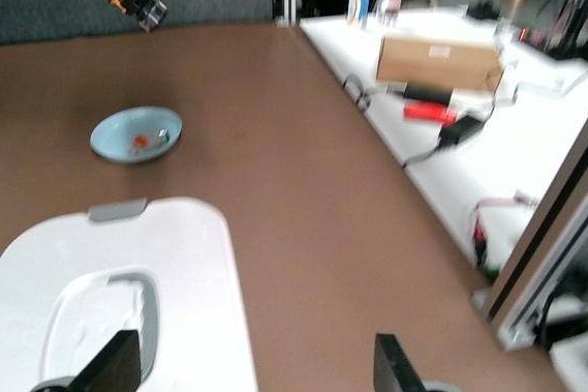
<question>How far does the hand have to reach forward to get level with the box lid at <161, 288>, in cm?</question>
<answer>21.3</answer>
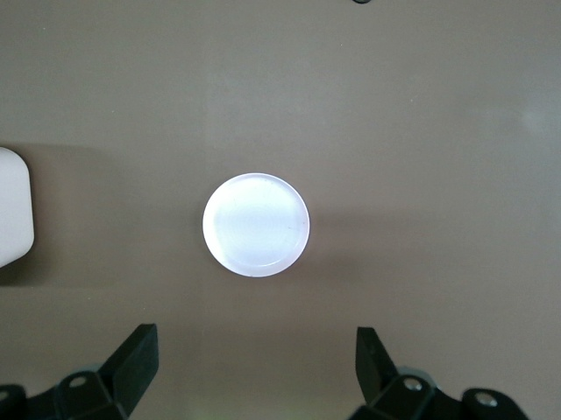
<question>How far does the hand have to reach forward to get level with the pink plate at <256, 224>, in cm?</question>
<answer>44.3</answer>
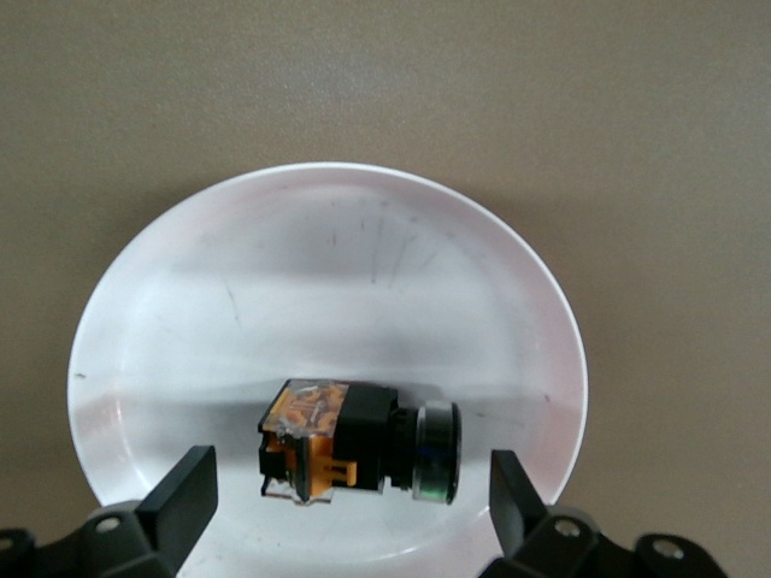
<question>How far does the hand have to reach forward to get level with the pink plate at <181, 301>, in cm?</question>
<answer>1.2</answer>
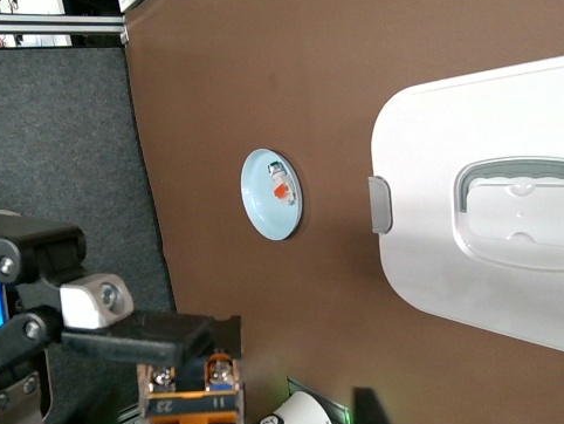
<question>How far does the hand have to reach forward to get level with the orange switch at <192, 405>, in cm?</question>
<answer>1.9</answer>
